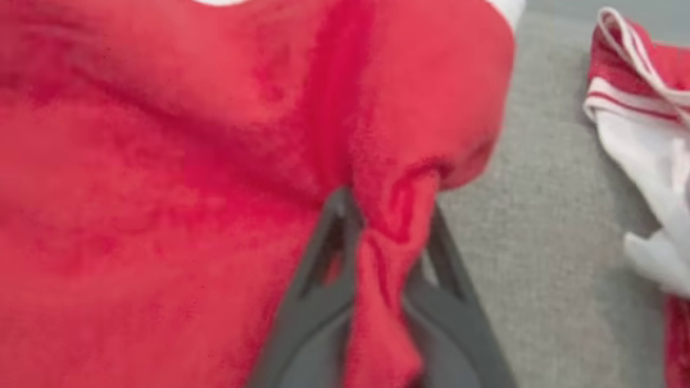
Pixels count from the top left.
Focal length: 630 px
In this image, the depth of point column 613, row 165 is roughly 19.8 centimeters.
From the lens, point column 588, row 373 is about 14.7 centimeters away.
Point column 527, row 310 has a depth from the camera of 15.8 centimeters.
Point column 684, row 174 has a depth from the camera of 17.0 centimeters.
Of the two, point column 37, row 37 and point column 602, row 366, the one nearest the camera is point column 37, row 37.
